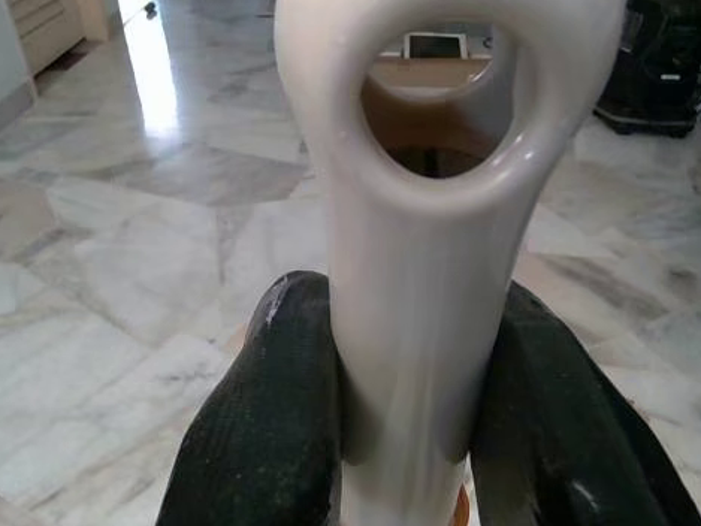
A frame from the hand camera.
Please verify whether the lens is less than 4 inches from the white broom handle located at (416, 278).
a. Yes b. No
a

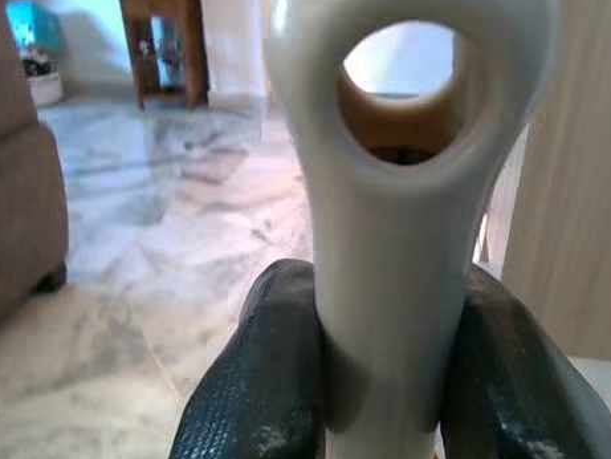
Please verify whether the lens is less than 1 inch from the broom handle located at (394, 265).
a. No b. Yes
a

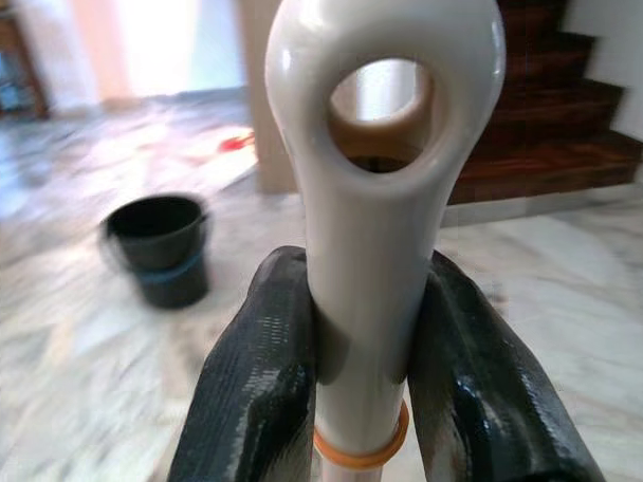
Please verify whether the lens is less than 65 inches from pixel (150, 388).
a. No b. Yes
b

